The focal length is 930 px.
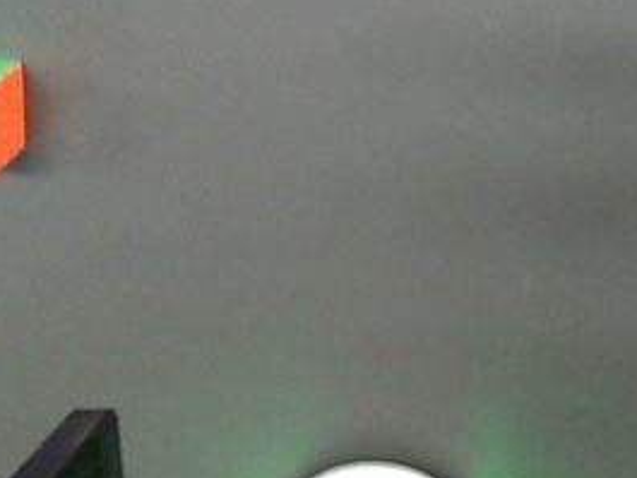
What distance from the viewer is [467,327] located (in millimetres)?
662

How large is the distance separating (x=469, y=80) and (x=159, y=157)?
0.211 metres

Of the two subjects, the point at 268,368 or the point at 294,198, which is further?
the point at 268,368

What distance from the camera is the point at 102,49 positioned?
601 mm

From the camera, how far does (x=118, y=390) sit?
28.83 inches

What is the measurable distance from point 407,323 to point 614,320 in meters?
0.145

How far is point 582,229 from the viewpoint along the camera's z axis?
24.06 inches

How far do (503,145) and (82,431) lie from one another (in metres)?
0.473

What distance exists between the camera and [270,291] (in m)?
0.671

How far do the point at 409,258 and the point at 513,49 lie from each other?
0.164m

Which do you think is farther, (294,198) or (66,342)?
(66,342)

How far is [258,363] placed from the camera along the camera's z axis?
703mm

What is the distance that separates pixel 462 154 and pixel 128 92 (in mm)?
218

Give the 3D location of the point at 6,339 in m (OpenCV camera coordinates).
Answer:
(-0.221, 0.070, 0.724)

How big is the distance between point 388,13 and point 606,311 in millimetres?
259

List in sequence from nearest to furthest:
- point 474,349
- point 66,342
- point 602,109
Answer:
point 602,109 → point 474,349 → point 66,342

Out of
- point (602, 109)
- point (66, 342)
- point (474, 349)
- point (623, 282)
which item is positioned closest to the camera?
point (602, 109)

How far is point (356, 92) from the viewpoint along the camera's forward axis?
0.588m

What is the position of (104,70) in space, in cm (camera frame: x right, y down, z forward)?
(-13.4, -10.8, 60.8)

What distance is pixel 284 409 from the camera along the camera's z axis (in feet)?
2.363

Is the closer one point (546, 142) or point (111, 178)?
point (546, 142)

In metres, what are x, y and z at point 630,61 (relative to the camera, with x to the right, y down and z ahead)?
(0.193, -0.109, 0.550)

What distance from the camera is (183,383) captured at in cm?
72.0
